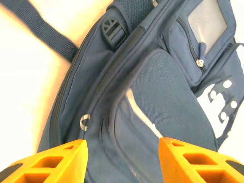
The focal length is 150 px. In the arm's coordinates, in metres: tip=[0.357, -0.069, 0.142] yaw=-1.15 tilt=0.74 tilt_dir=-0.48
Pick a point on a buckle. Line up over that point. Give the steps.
Buckle: at (113, 28)
Spot straight below the gripper: (85, 125)
Gap right in the image ≈ 0.048 m
Gap up in the image ≈ 0.112 m
Image right, in the arm's axes = (cos(yaw), sin(yaw)) = (cos(-1.15), sin(-1.15)) = (0.408, -0.913)
Image up, in the arm's axes = (-sin(yaw), cos(yaw)) = (0.913, 0.408)
Move = gap right × image right + gap up × image up = 0.048 × (0.408, -0.913) + 0.112 × (0.913, 0.408) = (0.122, 0.002) m
Goal = tip + move = (0.357, -0.069) + (0.122, 0.002) = (0.479, -0.067) m
Distance to move = √(0.122² + 0.002²) = 0.122 m
Lined up before moving (within 0.02 m)? 0.122 ≥ 0.02, so no
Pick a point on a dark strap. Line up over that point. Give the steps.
Dark strap: at (42, 30)
Spot straight below the gripper: (85, 125)
Gap right in the image ≈ -0.030 m
Gap up in the image ≈ 0.105 m
Image right, in the arm's axes = (cos(yaw), sin(yaw)) = (cos(-1.15), sin(-1.15)) = (0.408, -0.913)
Image up, in the arm's axes = (-sin(yaw), cos(yaw)) = (0.913, 0.408)
Move = gap right × image right + gap up × image up = -0.030 × (0.408, -0.913) + 0.105 × (0.913, 0.408) = (0.084, 0.070) m
Goal = tip + move = (0.357, -0.069) + (0.084, 0.070) = (0.441, 0.001) m
Distance to move = √(0.084² + 0.070²) = 0.109 m
Lined up before moving (within 0.02 m)? 0.109 ≥ 0.02, so no
